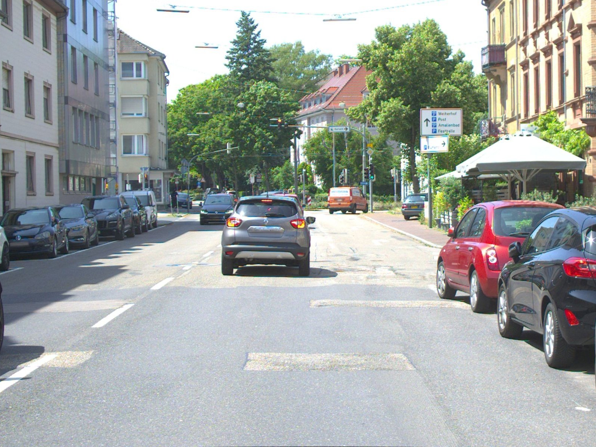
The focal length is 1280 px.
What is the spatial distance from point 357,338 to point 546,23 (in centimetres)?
3998

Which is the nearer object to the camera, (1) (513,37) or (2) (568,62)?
(2) (568,62)

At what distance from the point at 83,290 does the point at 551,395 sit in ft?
41.5

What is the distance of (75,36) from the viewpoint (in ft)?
187

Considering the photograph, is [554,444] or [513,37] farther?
[513,37]

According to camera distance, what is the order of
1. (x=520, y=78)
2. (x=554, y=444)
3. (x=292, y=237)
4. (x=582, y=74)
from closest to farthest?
(x=554, y=444), (x=292, y=237), (x=582, y=74), (x=520, y=78)

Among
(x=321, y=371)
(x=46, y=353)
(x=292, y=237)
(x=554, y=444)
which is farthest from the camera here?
(x=292, y=237)

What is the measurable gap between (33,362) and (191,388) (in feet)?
7.31

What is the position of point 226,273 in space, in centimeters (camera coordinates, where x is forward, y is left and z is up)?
(2512, 141, -98)

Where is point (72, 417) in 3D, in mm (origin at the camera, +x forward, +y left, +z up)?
(9077, 1603, -1365)

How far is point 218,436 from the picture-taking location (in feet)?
26.8

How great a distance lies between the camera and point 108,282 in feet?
76.2

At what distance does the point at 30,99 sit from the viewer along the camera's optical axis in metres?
48.3

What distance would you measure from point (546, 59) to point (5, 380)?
4348 cm

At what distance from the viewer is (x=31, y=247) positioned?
3465 cm

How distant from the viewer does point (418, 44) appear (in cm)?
7954

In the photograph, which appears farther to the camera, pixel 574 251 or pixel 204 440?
pixel 574 251

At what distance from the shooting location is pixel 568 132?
44.9m

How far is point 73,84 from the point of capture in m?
57.1

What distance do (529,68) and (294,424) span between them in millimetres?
48486

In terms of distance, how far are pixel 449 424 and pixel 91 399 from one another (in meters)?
2.82

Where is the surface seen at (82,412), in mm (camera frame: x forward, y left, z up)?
(9286, 1562, -1360)

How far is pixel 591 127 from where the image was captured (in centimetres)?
4252
